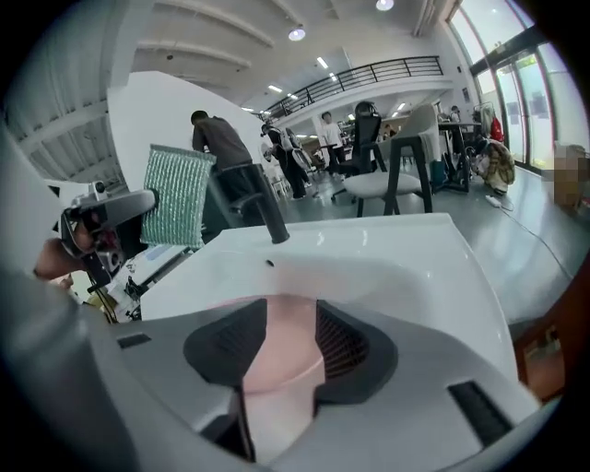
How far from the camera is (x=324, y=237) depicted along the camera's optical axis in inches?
10.49

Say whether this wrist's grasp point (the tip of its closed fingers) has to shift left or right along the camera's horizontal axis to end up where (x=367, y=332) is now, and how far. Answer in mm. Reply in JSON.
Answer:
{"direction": "right", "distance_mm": 43}

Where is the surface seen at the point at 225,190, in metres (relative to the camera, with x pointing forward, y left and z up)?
(1.153, 0.631, 0.383)

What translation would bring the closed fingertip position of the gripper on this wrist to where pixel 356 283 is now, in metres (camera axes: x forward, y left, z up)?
(0.099, -0.105, -0.029)

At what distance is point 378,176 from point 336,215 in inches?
30.68

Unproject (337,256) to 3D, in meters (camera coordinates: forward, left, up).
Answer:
(0.218, -0.069, -0.039)

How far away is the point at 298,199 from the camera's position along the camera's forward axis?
251.4 cm

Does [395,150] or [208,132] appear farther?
[208,132]

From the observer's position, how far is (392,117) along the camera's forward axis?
328.6 centimetres

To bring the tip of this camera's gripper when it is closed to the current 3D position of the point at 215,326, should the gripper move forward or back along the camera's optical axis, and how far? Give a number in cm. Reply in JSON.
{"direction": "back", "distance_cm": 4.7}

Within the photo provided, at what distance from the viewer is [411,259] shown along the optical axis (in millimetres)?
153

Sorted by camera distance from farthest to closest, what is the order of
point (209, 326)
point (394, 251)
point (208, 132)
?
1. point (208, 132)
2. point (394, 251)
3. point (209, 326)

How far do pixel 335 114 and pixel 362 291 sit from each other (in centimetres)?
561.0

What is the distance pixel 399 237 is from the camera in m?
0.191

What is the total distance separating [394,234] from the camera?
201 millimetres

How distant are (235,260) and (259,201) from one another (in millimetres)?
193

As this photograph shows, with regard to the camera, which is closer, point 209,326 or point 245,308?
point 209,326

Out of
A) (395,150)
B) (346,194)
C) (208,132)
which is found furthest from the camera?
(346,194)

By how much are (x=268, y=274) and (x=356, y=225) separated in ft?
0.708

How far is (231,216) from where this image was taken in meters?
1.197

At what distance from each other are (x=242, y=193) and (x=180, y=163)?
3.678 ft

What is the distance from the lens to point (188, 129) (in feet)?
5.547

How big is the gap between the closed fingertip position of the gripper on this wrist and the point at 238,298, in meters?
0.304

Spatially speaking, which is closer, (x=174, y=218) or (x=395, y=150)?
(x=174, y=218)

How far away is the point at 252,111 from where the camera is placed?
15.043 ft

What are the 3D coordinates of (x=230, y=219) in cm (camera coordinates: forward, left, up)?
(118.8, 58.1, 11.6)

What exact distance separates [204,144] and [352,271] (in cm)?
141.2
